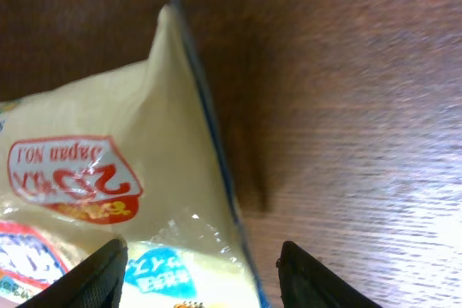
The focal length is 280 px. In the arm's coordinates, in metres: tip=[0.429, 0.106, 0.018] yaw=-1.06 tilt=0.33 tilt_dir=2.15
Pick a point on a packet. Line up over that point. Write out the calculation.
Packet: pixel (73, 167)
Where the gripper would land: (200, 255)
Error right in the image ≈ -0.035 m
Error up in the image ≈ 0.033 m
Image right, in the arm's axes = (cos(yaw), sin(yaw)) = (cos(-1.06), sin(-1.06)) = (0.489, -0.872)
Image up, in the arm's axes = (-sin(yaw), cos(yaw)) = (0.872, 0.489)
Move = error right × image right + error up × image up = -0.035 × (0.489, -0.872) + 0.033 × (0.872, 0.489) = (0.012, 0.047) m
New position = tip + move = (0.429, 0.106) + (0.012, 0.047) = (0.441, 0.153) m
Length of the move = √(0.012² + 0.047²) = 0.049 m
Lined up before the move (within 0.02 m)? 0.049 ≥ 0.02, so no
